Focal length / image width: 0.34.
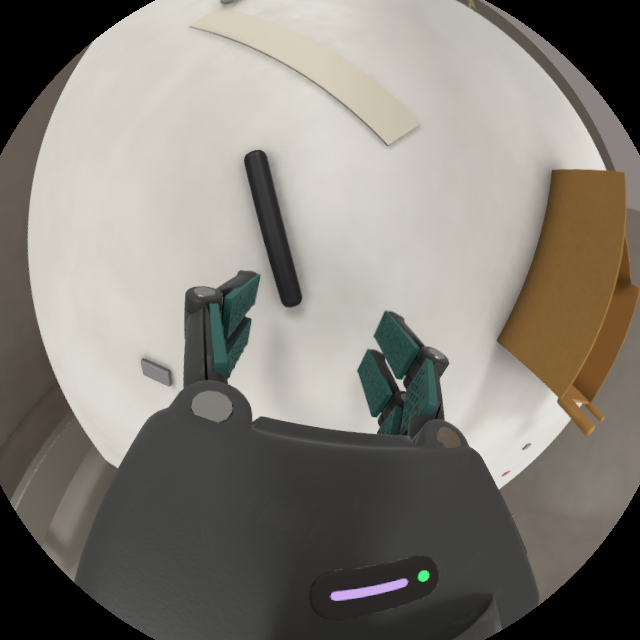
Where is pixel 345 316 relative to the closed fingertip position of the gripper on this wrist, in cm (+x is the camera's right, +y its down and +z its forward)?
(2.6, -1.3, 6.2)

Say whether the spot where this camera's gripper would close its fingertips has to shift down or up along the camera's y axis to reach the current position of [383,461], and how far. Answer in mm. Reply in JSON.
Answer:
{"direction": "down", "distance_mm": 16}

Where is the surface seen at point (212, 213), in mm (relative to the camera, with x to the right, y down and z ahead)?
(-89, -88, 149)

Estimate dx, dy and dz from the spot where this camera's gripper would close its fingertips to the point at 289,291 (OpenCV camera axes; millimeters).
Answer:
(-20, -32, 34)

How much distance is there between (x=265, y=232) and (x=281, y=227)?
0.012 meters

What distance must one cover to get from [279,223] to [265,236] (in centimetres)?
1.4

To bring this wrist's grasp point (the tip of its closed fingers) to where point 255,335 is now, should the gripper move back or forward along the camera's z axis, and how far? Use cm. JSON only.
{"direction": "forward", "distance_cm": 6.7}

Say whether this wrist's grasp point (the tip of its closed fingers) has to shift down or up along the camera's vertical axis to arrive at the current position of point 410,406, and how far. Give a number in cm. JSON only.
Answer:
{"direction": "down", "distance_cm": 2.3}

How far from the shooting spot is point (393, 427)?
84 millimetres

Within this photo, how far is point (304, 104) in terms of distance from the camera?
0.113 metres

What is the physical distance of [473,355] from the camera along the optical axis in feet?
0.711

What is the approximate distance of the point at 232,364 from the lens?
0.355 ft

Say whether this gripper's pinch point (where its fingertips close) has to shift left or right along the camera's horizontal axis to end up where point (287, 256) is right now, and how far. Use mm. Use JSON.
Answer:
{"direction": "left", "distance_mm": 20}

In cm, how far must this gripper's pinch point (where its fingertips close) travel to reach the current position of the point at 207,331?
7.7

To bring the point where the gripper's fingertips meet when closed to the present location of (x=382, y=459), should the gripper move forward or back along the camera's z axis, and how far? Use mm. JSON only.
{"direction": "back", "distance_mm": 95}

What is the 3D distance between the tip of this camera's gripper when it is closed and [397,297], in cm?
9.6

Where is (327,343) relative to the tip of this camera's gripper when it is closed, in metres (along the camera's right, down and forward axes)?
(0.011, 0.012, 0.072)

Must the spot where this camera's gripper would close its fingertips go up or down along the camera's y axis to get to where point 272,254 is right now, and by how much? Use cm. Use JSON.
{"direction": "up", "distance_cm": 5.8}

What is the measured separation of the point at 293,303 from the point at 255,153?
0.394 ft

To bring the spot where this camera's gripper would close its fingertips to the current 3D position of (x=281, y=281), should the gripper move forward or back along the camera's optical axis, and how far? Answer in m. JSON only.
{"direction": "forward", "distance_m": 0.031}
